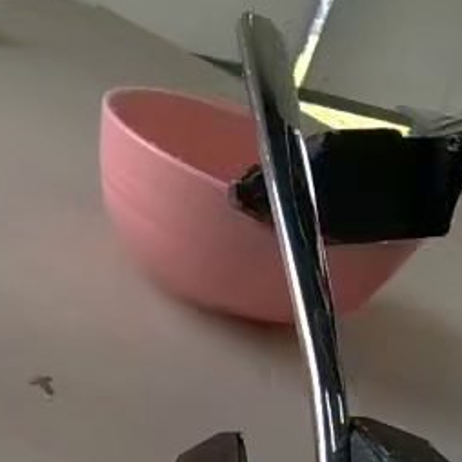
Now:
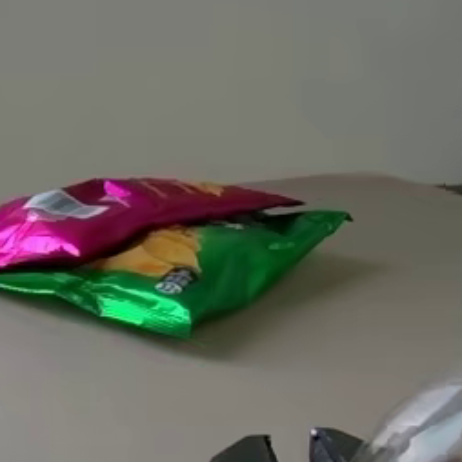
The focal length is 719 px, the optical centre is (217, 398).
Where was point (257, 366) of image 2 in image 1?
out of view
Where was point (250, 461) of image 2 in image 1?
on the gripper
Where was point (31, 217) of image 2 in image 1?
out of view
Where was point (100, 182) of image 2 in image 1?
out of view
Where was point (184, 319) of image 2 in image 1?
out of view
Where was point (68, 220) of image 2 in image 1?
out of view
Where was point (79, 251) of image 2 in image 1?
out of view
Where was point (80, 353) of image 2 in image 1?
out of view
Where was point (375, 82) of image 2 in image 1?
out of view
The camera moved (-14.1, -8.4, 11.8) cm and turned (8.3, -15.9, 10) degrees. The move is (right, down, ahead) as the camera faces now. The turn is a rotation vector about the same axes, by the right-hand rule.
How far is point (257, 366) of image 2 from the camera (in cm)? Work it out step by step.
Match in image 1: out of view, so can't triangulate
Depth by eye ≈ 32.8 cm
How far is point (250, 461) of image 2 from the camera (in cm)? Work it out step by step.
Match in image 1: it moves with the camera, so can't triangulate
Depth by eye ≈ 8.5 cm
